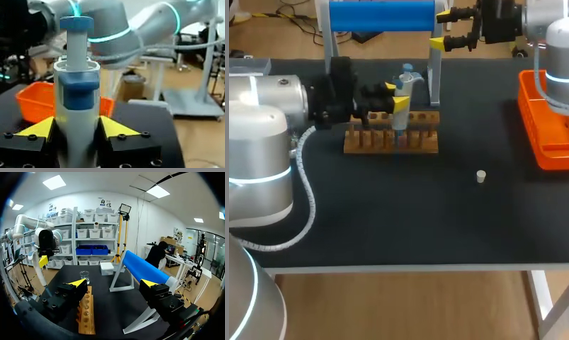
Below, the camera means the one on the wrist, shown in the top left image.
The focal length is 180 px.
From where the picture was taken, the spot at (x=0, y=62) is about 8.4 in away.
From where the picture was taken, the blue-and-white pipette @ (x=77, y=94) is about 3.6 in away.
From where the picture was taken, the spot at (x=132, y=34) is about 15.3 in away.
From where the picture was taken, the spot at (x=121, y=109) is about 27.5 in away.
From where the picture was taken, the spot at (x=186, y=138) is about 68.3 in away.
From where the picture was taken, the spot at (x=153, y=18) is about 16.8 in away.
